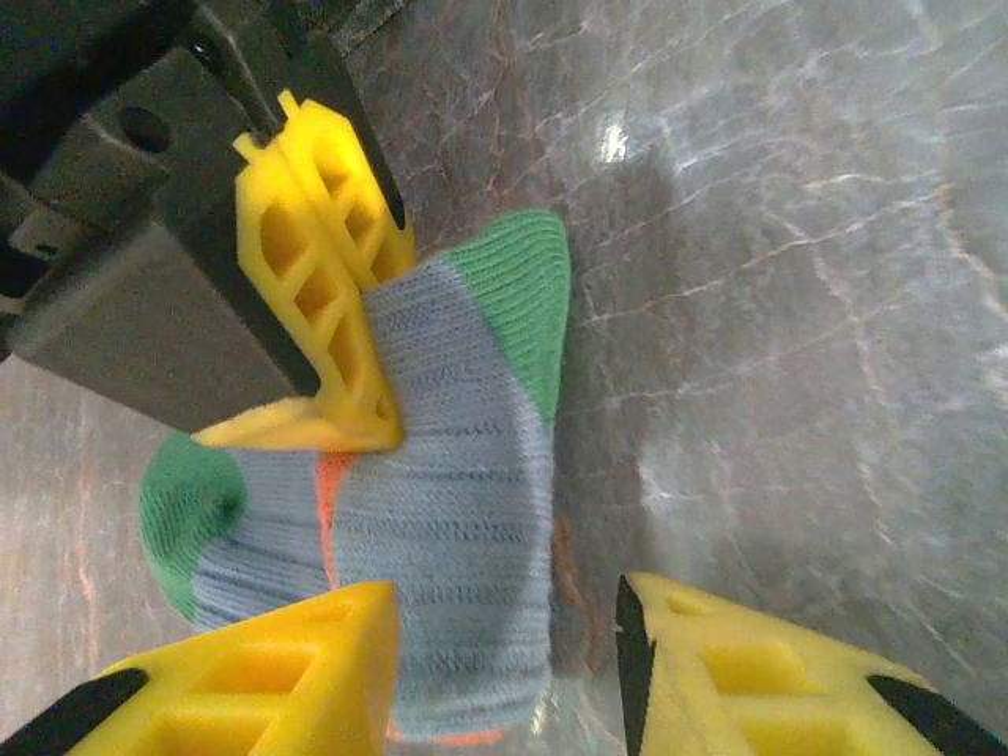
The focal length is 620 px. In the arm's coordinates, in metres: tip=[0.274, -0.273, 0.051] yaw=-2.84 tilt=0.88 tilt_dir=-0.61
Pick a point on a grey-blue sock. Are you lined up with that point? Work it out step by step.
Grey-blue sock: at (457, 504)
Where the gripper would land if lowered vertically: (624, 581)
Offset right in the image: about -0.017 m
Offset up in the image: about 0.016 m
Image right, in the arm's axes = (cos(yaw), sin(yaw)) = (cos(-2.84), sin(-2.84)) = (-0.955, -0.297)
Image up, in the arm's axes = (-sin(yaw), cos(yaw)) = (0.297, -0.955)
Move = offset right * image right + offset up * image up = -0.017 * (-0.955, -0.297) + 0.016 * (0.297, -0.955) = (0.021, -0.010) m
New position = tip + move = (0.274, -0.273) + (0.021, -0.010) = (0.295, -0.283) m
Length of the move = sqrt(0.021^2 + (-0.010)^2) = 0.023 m
Lined up (within 0.02 m)? 0.023 >= 0.02, so no
